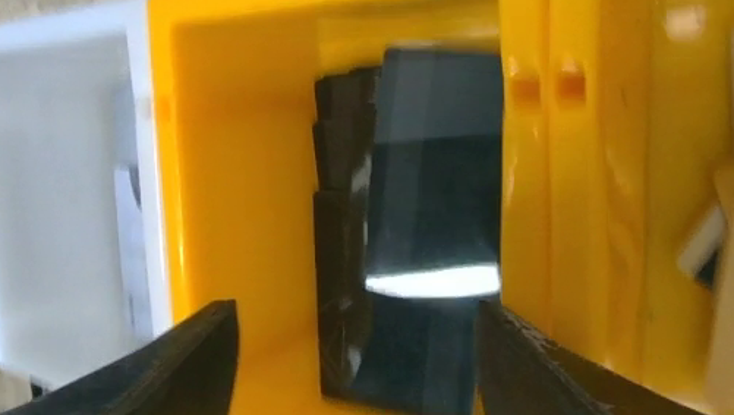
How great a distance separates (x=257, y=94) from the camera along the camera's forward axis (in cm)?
21.6

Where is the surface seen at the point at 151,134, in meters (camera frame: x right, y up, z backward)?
(-0.068, 0.023, -0.199)

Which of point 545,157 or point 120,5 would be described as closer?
point 545,157

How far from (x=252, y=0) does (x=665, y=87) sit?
0.122 m

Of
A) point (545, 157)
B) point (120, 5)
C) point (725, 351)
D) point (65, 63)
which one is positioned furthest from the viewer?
point (65, 63)

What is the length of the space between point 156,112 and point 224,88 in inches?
0.91

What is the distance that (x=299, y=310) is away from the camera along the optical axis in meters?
0.245

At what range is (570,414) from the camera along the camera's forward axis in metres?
0.082

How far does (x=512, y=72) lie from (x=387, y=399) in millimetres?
142

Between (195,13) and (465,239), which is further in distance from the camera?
(465,239)

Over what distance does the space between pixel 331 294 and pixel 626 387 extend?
0.537 feet

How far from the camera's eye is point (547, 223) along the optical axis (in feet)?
0.462

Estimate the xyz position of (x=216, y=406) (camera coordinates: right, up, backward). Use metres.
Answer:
(-0.030, -0.039, -0.124)

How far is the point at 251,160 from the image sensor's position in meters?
0.218

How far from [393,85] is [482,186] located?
0.046 meters

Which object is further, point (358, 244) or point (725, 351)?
point (358, 244)

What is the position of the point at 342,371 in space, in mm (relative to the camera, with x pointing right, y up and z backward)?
(-10, -64, -247)

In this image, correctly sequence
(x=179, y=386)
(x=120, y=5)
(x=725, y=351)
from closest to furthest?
(x=179, y=386) → (x=725, y=351) → (x=120, y=5)

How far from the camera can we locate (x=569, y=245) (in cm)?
13.9

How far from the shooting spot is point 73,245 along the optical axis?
11.61 inches

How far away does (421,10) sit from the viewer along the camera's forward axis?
0.608 ft

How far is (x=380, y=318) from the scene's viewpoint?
0.232 meters

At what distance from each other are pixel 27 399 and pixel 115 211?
0.620 ft
